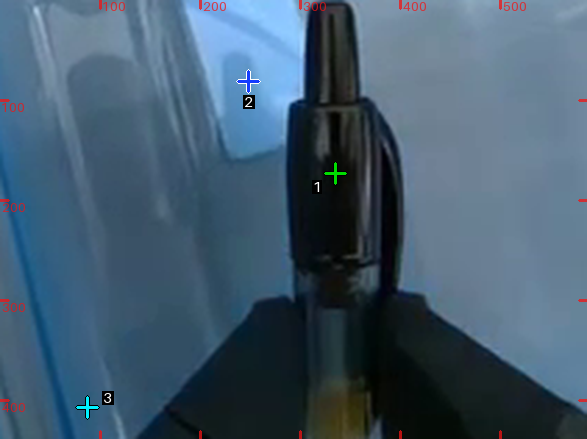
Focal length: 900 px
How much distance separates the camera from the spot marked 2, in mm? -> 129 mm
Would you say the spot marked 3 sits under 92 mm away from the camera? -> no
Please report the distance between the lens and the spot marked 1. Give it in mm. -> 100 mm
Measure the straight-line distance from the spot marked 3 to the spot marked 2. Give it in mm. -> 51 mm
